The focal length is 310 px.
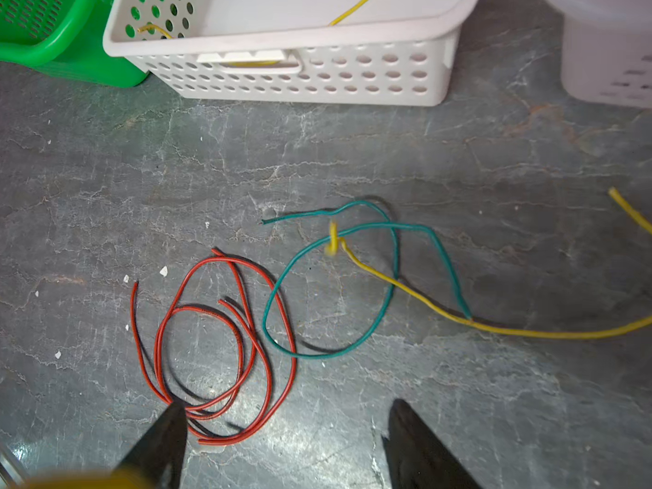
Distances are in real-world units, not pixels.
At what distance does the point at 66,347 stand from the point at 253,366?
22.3cm

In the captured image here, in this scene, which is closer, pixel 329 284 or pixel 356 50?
pixel 356 50

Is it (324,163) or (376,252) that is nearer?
(376,252)

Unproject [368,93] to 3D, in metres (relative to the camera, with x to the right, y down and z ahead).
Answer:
(0.027, -0.096, 0.219)

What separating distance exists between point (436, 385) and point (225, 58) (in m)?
0.230

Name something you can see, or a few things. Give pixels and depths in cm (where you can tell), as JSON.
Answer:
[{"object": "red cable", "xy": [269, 379]}, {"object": "yellow length", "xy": [564, 335], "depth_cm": 18.5}, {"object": "blue-green cable", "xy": [397, 258]}]

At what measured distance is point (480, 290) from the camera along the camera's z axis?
0.655 ft

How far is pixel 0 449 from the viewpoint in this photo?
0.290 metres

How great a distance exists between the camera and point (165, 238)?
0.273 meters

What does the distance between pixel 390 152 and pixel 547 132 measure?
0.088 m

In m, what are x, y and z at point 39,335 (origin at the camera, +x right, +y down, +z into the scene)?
(-0.319, 0.095, 0.302)

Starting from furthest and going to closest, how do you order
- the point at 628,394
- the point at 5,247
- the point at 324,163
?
1. the point at 5,247
2. the point at 324,163
3. the point at 628,394

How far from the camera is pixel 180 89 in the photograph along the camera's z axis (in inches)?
10.62

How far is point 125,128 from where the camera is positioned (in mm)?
314

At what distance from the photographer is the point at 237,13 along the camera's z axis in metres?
0.286

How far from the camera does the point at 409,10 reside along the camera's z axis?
0.239 meters

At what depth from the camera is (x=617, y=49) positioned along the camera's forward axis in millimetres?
142

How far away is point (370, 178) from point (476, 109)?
0.076 meters
